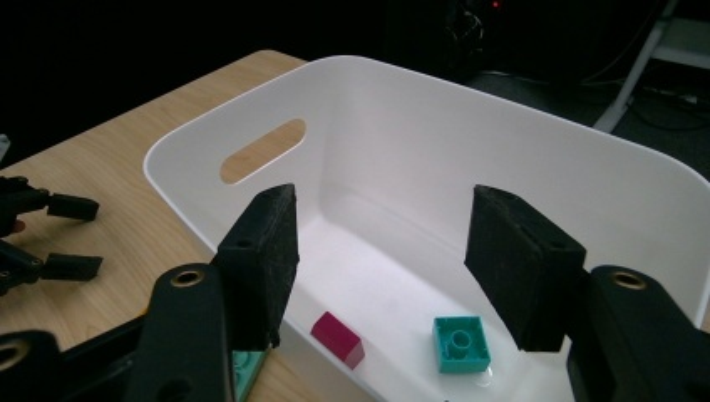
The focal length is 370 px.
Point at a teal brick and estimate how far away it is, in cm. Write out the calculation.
Pixel: (461, 344)
Edges: (462, 317), (462, 372)
Span in pixels = 372 − 317 = 55 px
Actual span ≈ 3.6 cm
Depth = focal length × actual span ÷ span in pixels = 370 × 3.6 ÷ 55 = 24.2 cm
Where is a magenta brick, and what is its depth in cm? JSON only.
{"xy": [337, 337], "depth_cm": 23.8}
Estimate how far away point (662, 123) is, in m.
1.521
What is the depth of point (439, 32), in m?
1.522
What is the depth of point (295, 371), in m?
0.250
